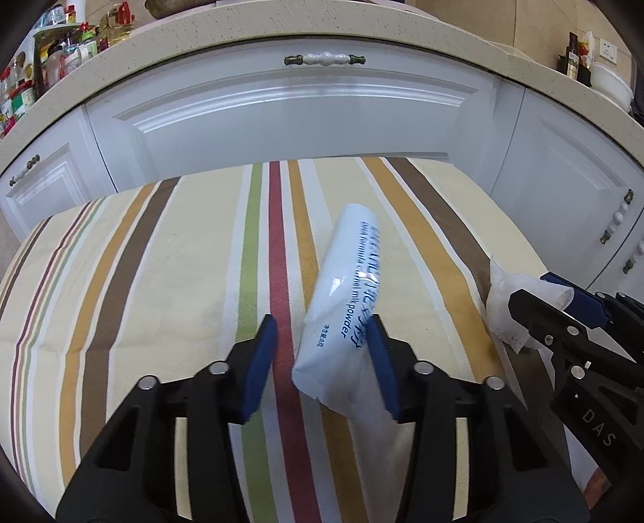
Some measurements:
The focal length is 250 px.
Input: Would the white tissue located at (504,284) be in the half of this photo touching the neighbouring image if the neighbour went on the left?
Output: No
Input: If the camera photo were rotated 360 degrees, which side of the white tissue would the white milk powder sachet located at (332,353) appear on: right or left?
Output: Left
